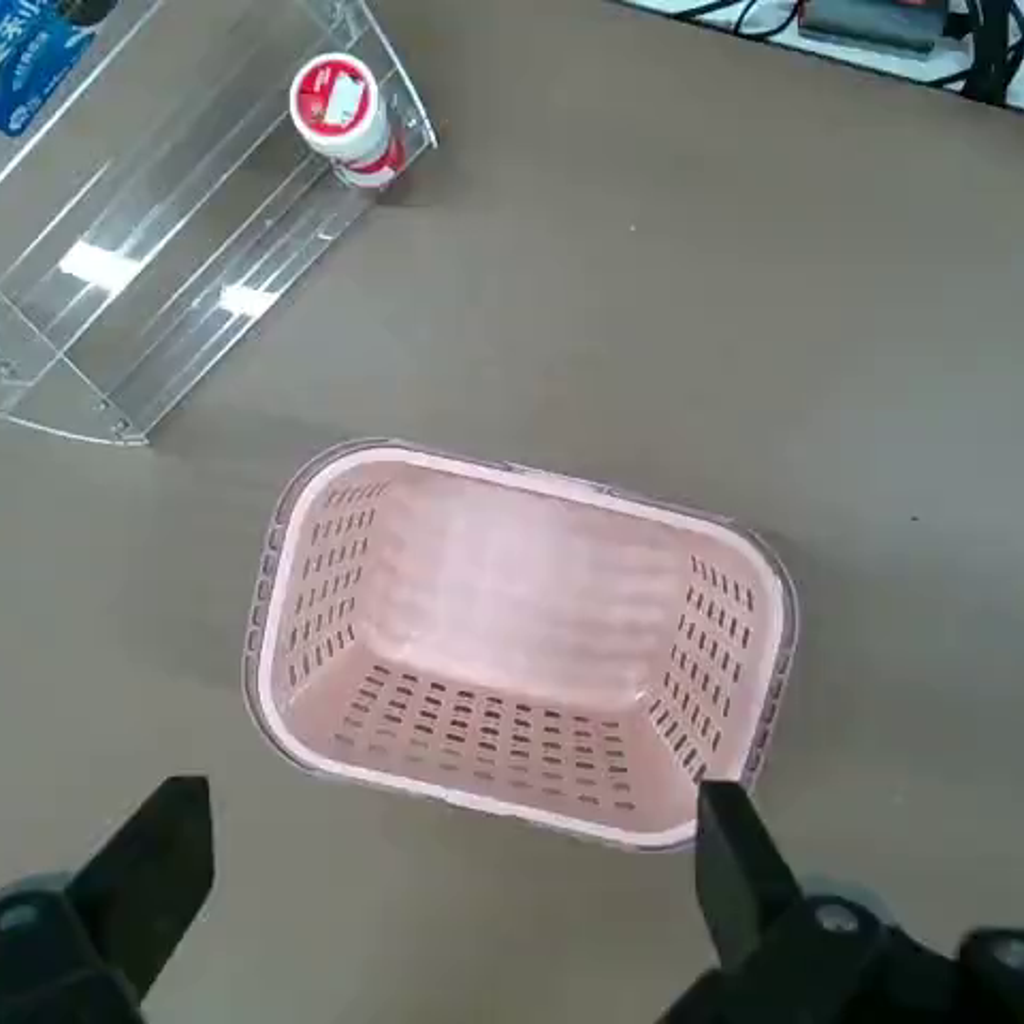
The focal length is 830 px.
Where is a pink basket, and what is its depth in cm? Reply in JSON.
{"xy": [545, 649], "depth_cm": 63.7}
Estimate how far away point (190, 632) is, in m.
0.651
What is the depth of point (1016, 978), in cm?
8.5
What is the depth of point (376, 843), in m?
0.666
